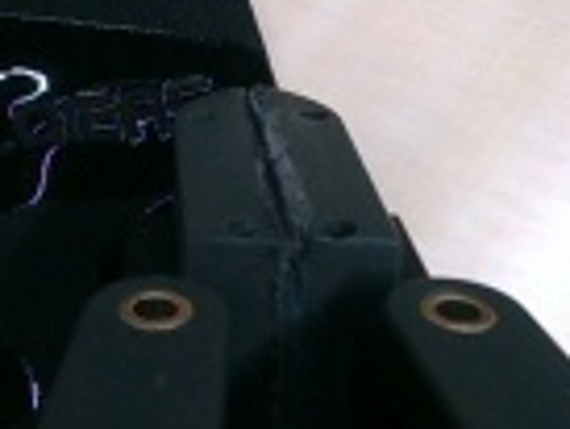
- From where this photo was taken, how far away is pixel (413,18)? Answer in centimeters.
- 13.5 cm
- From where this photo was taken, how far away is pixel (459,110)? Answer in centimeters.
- 13.3 cm
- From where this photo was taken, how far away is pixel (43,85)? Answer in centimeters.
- 9.4 cm
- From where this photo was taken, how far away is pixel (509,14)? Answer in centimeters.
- 13.8 cm
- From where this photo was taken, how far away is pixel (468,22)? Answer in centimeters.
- 13.6 cm
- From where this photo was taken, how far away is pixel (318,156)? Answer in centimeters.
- 9.1 cm
